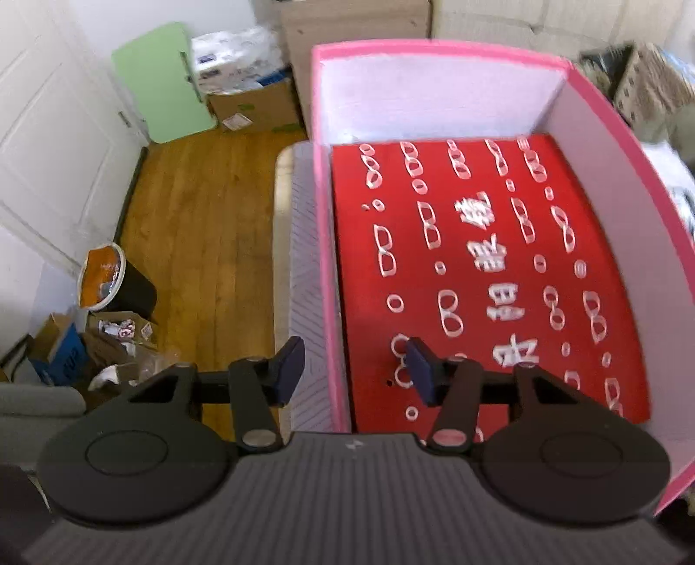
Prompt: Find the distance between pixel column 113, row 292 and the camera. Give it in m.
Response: Approximately 0.732 meters.

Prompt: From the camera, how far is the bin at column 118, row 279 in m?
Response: Roughly 0.746 meters.

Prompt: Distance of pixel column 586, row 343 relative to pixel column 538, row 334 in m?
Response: Straight line: 0.039 meters.

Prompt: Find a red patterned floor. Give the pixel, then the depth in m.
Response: column 474, row 330, 0.173 meters

